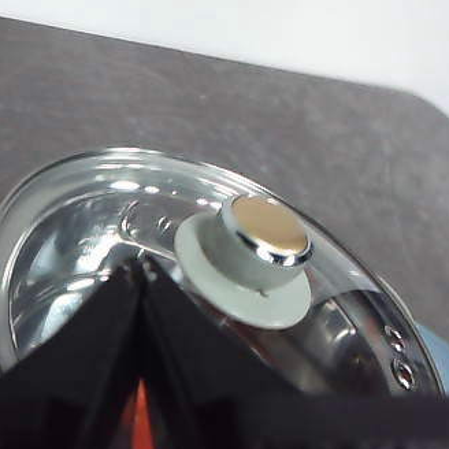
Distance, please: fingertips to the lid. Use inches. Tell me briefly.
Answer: The Euclidean distance from the gripper fingertips to the lid is 5.7 inches.
